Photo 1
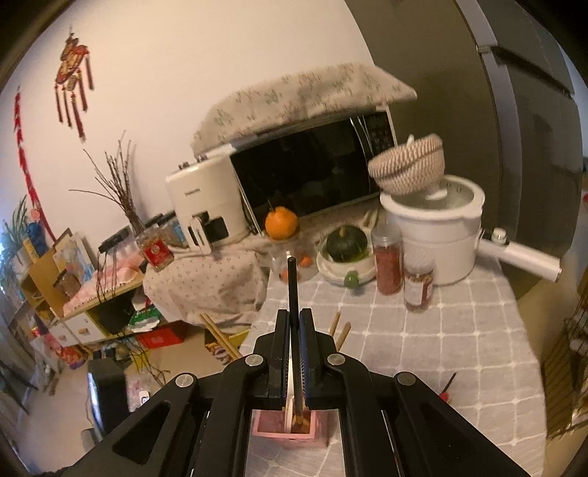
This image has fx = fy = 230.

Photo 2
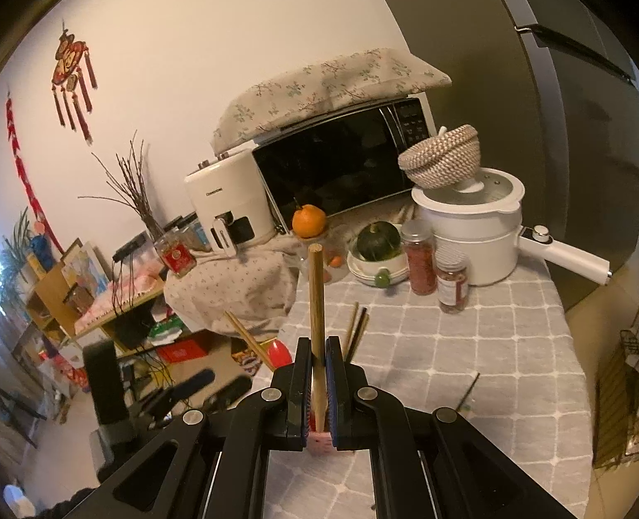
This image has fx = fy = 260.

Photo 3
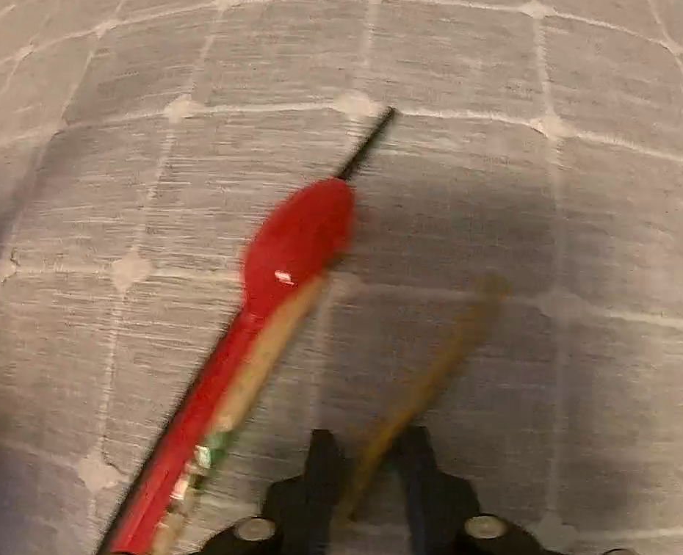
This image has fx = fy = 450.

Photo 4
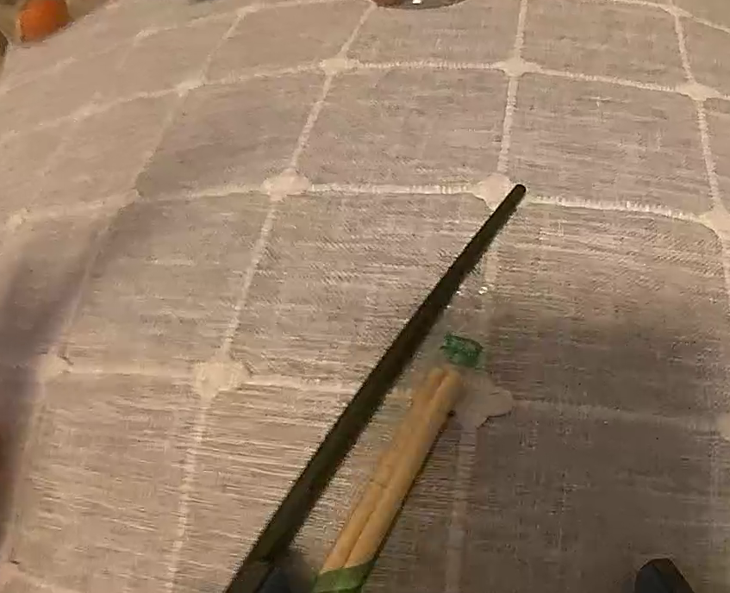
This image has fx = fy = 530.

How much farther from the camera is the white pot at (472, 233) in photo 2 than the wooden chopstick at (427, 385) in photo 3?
24.8 cm.

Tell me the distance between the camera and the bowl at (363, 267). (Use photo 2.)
Approx. 53.5 cm.

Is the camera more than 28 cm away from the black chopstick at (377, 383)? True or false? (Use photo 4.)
False.

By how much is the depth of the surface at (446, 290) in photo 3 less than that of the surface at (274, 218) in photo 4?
3.9 cm.

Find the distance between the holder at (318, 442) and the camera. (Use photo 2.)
Approx. 25.0 cm.

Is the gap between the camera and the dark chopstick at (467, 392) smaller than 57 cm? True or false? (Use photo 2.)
True.

